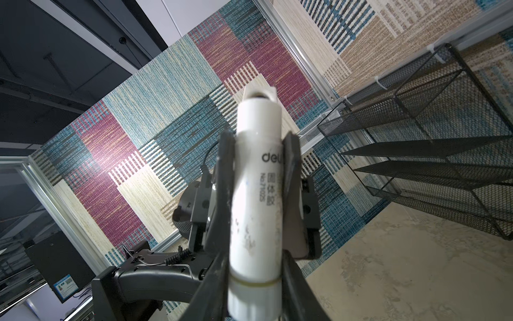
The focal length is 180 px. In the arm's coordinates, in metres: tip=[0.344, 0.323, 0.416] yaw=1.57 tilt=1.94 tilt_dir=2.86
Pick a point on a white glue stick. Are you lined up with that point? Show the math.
White glue stick: pixel (257, 207)
Going straight down, the gripper lands at: (251, 261)
Gap right in the picture ~ 0.020 m
Gap up in the picture ~ -0.017 m (measured in the arm's xy plane; from this camera angle, the point appears above the landing spot)
Picture right, in the arm's axes = (cos(yaw), sin(yaw)) = (cos(1.57), sin(1.57)) = (0.001, 1.000)
Picture up, in the arm's axes = (-sin(yaw), cos(yaw)) = (-1.000, 0.001)
Move = gap right * picture right + gap up * picture up = 0.020 * (0.001, 1.000) + (-0.017) * (-1.000, 0.001) = (0.017, 0.020) m
New position = tip + move = (0.344, 0.323) + (0.017, 0.020) = (0.361, 0.343) m
Distance to move = sqrt(0.017**2 + 0.020**2) = 0.026 m
Lined up (within 0.02 m)? 0.026 >= 0.02, so no
